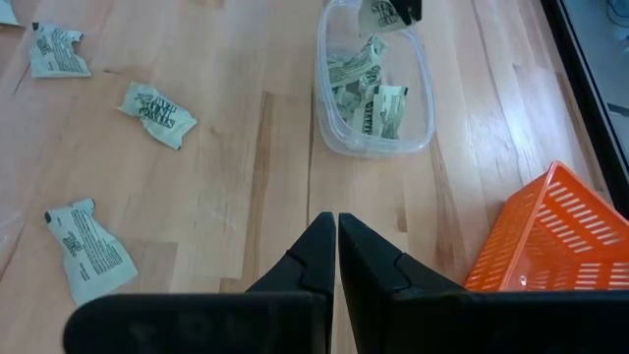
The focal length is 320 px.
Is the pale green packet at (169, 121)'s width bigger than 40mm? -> no
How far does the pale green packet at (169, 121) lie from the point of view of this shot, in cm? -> 23.0
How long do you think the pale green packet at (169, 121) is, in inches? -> 2.1
